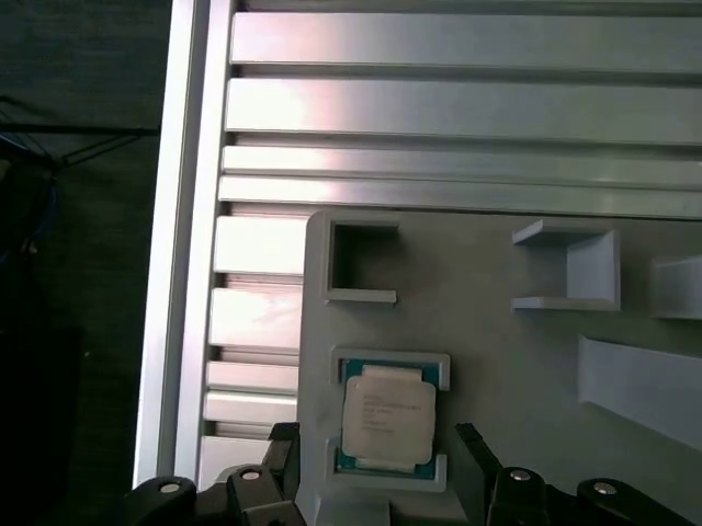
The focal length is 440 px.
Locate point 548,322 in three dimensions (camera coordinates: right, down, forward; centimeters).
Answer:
(10.1, 2.8, 21.9)

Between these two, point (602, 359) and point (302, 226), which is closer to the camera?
point (602, 359)

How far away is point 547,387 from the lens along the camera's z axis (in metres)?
0.217

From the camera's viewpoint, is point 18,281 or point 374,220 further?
point 18,281

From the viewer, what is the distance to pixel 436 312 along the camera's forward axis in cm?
22.3

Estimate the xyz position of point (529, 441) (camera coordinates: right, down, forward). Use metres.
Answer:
(0.090, 0.087, 0.216)

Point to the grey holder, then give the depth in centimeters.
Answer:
[506, 361], 21.9 centimeters

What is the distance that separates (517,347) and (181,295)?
181 millimetres

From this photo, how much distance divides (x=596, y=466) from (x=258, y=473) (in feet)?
0.606

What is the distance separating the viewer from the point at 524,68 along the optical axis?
0.236 m

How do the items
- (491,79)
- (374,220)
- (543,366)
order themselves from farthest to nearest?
1. (491,79)
2. (543,366)
3. (374,220)

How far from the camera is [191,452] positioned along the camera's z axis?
23.2cm

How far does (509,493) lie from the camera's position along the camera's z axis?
0.098 m

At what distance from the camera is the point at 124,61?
46.27 inches

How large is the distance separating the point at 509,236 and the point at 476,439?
12.3 cm

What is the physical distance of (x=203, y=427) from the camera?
0.769 ft

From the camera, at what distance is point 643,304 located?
217mm

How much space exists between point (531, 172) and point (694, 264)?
0.280 feet
